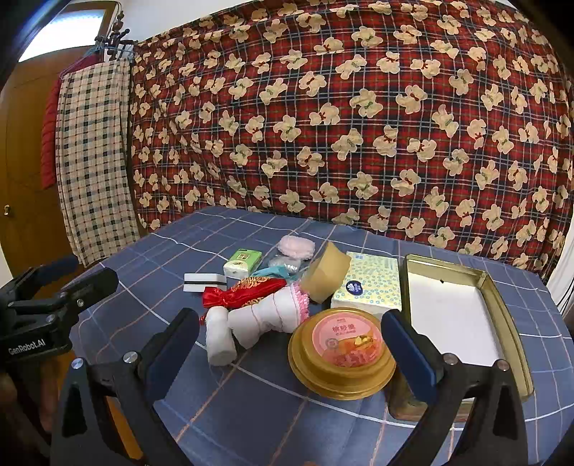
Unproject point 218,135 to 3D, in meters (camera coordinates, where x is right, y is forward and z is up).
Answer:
(-0.216, 0.584, 0.339)

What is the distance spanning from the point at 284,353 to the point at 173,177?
815 millimetres

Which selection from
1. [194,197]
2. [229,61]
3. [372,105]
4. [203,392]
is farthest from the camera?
[194,197]

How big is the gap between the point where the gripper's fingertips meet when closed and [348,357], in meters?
0.105

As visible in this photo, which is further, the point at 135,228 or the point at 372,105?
the point at 135,228

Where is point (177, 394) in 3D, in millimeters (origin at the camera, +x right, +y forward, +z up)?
(-125, 181, -164)

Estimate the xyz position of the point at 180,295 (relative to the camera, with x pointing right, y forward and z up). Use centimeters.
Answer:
(-18.3, 33.1, -8.2)

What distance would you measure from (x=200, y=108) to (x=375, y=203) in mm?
610

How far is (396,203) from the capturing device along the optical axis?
50.3 cm

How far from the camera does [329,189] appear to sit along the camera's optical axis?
0.548 meters

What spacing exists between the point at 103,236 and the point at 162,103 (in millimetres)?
669

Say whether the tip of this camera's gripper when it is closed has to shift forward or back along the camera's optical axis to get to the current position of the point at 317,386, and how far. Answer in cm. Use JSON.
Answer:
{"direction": "forward", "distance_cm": 4.5}

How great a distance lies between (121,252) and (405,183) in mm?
726

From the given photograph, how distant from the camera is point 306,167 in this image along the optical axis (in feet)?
1.775

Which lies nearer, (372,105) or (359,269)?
(359,269)

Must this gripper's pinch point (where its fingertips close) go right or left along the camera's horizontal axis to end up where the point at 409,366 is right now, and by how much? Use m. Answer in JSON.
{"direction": "right", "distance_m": 0.049}

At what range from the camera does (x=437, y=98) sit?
0.328 meters

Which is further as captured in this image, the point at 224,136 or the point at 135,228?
the point at 135,228

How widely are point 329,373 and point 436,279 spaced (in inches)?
12.51

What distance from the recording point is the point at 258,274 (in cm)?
34.8

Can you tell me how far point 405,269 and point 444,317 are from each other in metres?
0.108

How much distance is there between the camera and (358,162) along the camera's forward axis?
485mm

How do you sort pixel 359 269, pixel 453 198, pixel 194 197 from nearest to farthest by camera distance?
pixel 359 269 → pixel 453 198 → pixel 194 197

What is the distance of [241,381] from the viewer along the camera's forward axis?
8.22 inches

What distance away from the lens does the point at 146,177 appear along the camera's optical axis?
31.73 inches

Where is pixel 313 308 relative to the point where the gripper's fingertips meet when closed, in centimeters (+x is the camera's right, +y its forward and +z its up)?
(3.5, 19.2, -5.6)

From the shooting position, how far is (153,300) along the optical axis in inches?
12.25
